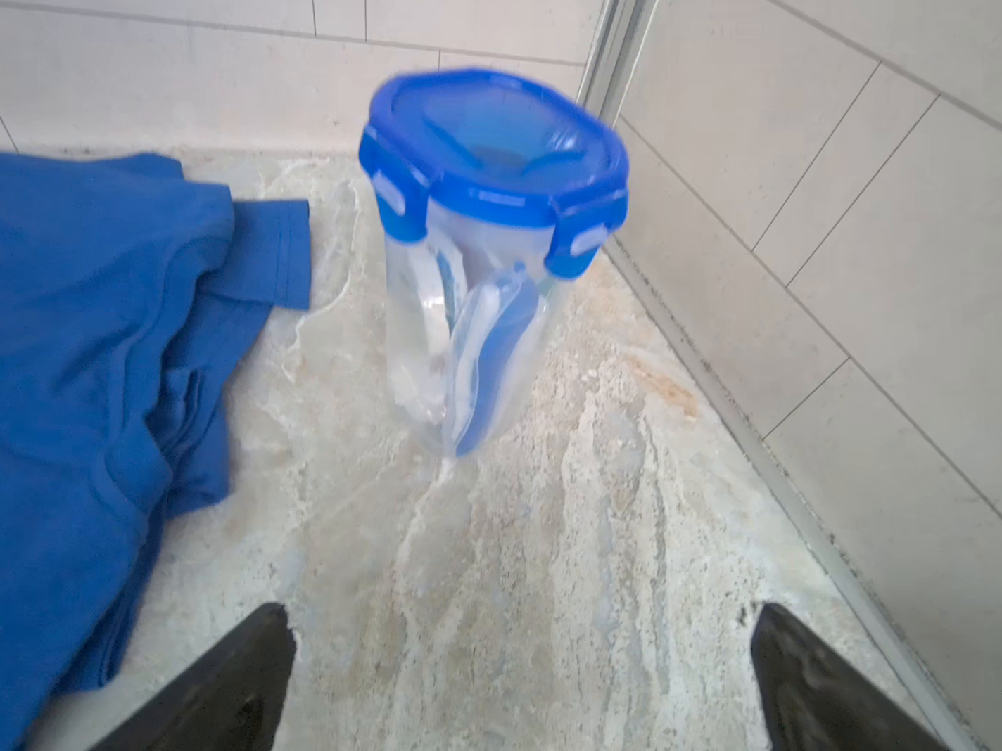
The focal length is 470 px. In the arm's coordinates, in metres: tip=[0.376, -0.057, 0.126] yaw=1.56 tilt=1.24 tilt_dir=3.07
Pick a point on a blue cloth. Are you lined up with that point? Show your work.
Blue cloth: at (71, 292)
Spot straight below the gripper: (449, 735)
Error right in the image ≈ -0.208 m
Error up in the image ≈ 0.166 m
Image right, in the arm's axes = (cos(yaw), sin(yaw)) = (cos(1.56), sin(1.56)) = (0.011, 1.000)
Image up, in the arm's axes = (-sin(yaw), cos(yaw)) = (-1.000, 0.011)
Move = error right × image right + error up × image up = -0.208 × (0.011, 1.000) + 0.166 × (-1.000, 0.011) = (-0.168, -0.206) m
New position = tip + move = (0.376, -0.057) + (-0.168, -0.206) = (0.208, -0.263) m
Length of the move = √((-0.168)² + (-0.206)²) = 0.266 m
Lined up (within 0.02 m)? 0.266 ≥ 0.02, so no
